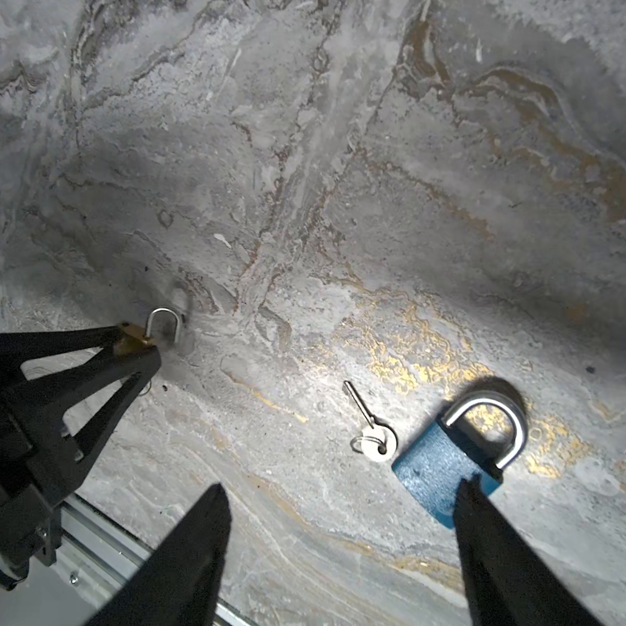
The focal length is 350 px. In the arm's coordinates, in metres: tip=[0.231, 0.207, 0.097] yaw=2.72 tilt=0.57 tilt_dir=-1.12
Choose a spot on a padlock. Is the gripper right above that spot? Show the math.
Padlock: at (444, 457)
Spot straight below the gripper: (417, 394)
Error right in the image ≈ 0.016 m
Error up in the image ≈ -0.021 m
Image right, in the arm's axes = (cos(yaw), sin(yaw)) = (cos(2.72), sin(2.72)) = (-0.912, 0.409)
Image up, in the arm's axes = (-sin(yaw), cos(yaw)) = (-0.409, -0.912)
Move = error right × image right + error up × image up = 0.016 × (-0.912, 0.409) + (-0.021) × (-0.409, -0.912) = (-0.006, 0.026) m
Goal = tip + move = (0.231, 0.207) + (-0.006, 0.026) = (0.225, 0.233) m
Distance to move = √((-0.006)² + 0.026²) = 0.027 m
Lined up (within 0.02 m)? 0.027 ≥ 0.02, so no
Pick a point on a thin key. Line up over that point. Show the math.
Thin key: at (347, 385)
Spot straight below the gripper: (417, 394)
Error right in the image ≈ -0.038 m
Error up in the image ≈ -0.002 m
Image right, in the arm's axes = (cos(yaw), sin(yaw)) = (cos(2.72), sin(2.72)) = (-0.912, 0.409)
Image up, in the arm's axes = (-sin(yaw), cos(yaw)) = (-0.409, -0.912)
Move = error right × image right + error up × image up = -0.038 × (-0.912, 0.409) + (-0.002) × (-0.409, -0.912) = (0.035, -0.014) m
Goal = tip + move = (0.231, 0.207) + (0.035, -0.014) = (0.266, 0.193) m
Distance to move = √(0.035² + (-0.014)²) = 0.038 m
Lined up to begin with (within 0.02 m)? 0.038 ≥ 0.02, so no
